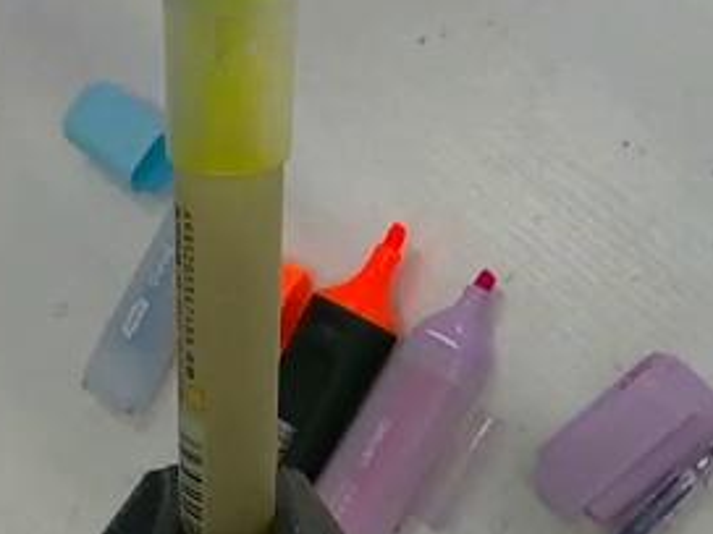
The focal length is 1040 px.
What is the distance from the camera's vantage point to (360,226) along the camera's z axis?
1.006ft

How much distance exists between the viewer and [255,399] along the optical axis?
106 millimetres

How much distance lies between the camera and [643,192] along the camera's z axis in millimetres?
281

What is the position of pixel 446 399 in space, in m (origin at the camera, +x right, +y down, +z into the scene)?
(0.023, 0.034, 0.269)

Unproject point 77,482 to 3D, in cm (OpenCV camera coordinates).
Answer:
(-8.7, 6.8, 31.2)

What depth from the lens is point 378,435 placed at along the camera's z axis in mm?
270

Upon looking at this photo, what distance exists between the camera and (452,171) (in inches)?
11.88

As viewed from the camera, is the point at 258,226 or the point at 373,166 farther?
the point at 373,166

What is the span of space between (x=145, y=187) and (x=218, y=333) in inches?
9.34

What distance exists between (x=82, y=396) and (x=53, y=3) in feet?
0.504

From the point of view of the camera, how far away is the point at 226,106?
0.303 feet

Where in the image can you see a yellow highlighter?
(229, 359)

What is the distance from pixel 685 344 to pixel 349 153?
111 millimetres

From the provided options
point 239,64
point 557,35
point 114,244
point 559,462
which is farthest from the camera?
point 114,244

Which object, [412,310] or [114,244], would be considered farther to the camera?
[114,244]

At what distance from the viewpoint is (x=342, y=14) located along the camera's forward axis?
13.08 inches

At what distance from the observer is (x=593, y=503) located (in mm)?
246
